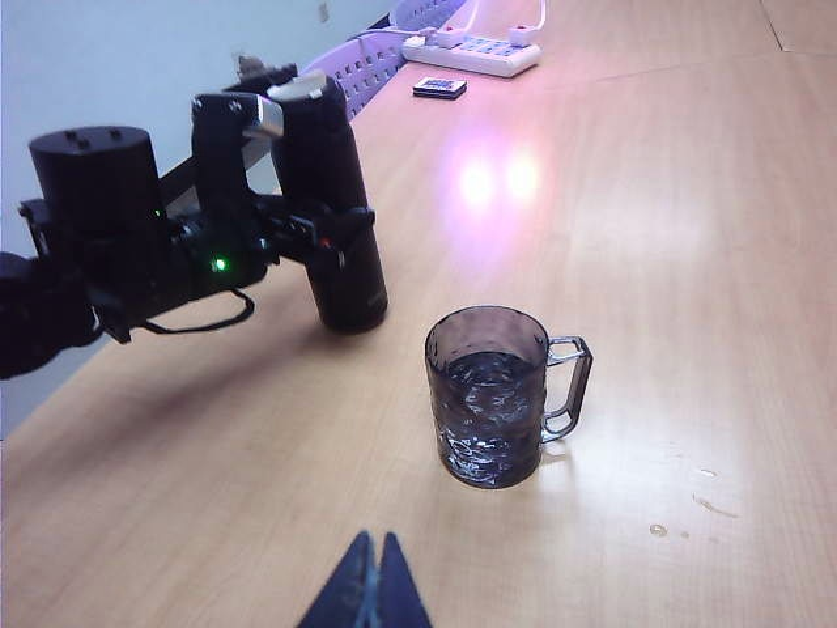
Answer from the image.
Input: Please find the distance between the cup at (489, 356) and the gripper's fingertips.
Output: About 30.6 cm from the cup at (489, 356).
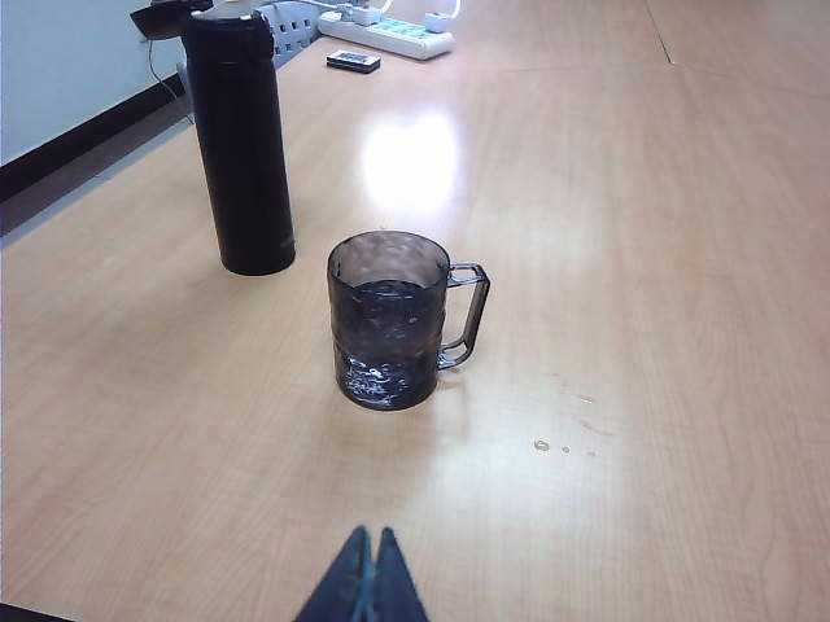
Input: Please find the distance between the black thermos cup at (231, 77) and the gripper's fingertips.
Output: About 39.9 cm from the black thermos cup at (231, 77).
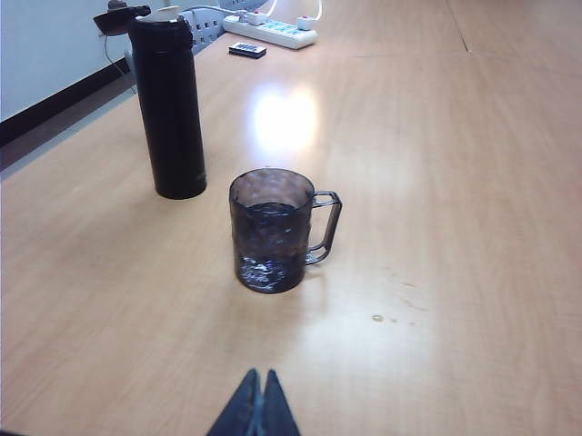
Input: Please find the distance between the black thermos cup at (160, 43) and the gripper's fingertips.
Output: About 39.8 cm from the black thermos cup at (160, 43).
